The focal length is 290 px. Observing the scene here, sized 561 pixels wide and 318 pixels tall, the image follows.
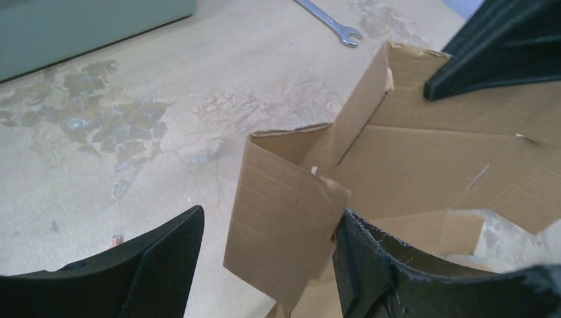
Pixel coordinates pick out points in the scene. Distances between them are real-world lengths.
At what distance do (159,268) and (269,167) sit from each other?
0.06 m

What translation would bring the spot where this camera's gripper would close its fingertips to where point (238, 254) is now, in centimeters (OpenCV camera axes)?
(-1.6, 2.5, 0.0)

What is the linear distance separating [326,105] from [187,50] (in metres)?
0.19

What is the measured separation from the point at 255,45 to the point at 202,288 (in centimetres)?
29.9

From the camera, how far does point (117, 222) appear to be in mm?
265

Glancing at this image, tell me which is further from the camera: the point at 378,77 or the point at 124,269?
the point at 378,77

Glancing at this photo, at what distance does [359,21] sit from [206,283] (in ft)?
1.35

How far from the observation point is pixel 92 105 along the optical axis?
0.31m

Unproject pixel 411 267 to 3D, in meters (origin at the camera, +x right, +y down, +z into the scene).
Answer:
(0.033, 0.027, 0.073)

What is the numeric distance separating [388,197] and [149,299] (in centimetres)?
18.0

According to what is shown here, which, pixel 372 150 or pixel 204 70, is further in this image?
pixel 204 70

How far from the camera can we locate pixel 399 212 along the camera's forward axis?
0.24m

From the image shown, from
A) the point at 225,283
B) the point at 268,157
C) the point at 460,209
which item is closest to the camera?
the point at 268,157

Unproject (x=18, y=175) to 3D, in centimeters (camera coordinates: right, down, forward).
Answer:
(-25.4, 1.3, 26.8)

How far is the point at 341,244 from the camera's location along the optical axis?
0.12 meters

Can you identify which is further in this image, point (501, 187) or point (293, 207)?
point (501, 187)

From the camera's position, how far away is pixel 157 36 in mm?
360

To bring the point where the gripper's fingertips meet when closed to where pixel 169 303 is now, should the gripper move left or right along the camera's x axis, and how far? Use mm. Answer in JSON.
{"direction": "left", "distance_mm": 31}

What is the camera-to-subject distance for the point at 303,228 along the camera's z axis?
0.425 ft

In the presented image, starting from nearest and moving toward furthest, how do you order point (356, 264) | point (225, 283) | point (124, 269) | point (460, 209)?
point (124, 269), point (356, 264), point (225, 283), point (460, 209)

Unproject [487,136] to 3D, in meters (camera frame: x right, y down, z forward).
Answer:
(0.145, -0.018, 0.202)

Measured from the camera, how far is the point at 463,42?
0.14 m

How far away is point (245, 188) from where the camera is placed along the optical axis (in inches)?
5.22

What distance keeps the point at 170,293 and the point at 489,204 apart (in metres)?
0.32

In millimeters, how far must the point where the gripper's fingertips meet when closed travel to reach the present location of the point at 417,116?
98

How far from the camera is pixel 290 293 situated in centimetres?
14.5

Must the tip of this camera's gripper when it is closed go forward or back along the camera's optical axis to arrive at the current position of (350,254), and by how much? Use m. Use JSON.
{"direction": "back", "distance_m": 0.042}
